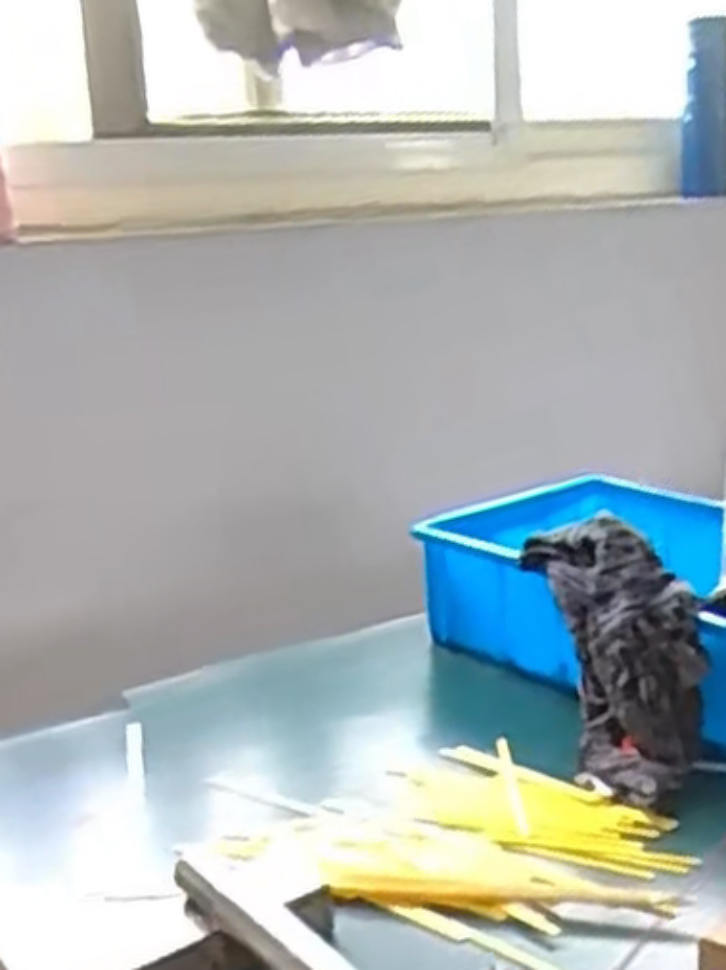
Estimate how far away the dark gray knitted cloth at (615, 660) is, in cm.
77.4
